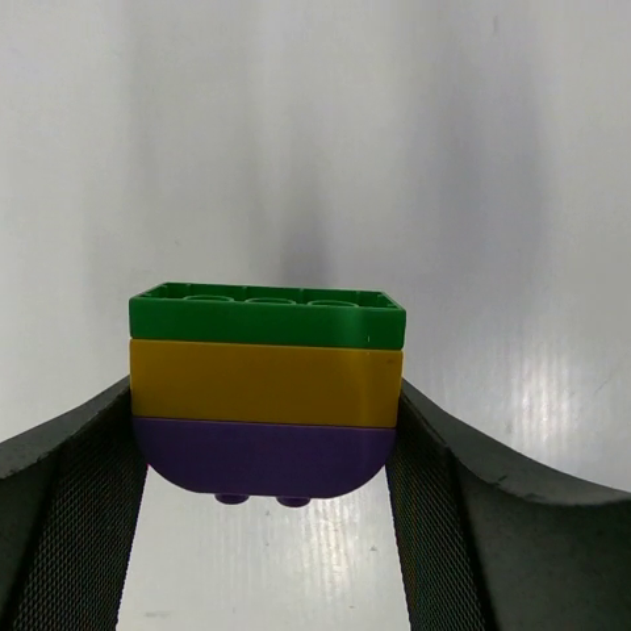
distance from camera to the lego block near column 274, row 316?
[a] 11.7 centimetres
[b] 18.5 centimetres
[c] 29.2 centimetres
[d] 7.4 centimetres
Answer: [a]
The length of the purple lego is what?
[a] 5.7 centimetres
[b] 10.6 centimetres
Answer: [a]
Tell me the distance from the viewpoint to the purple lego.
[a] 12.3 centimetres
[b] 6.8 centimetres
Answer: [a]
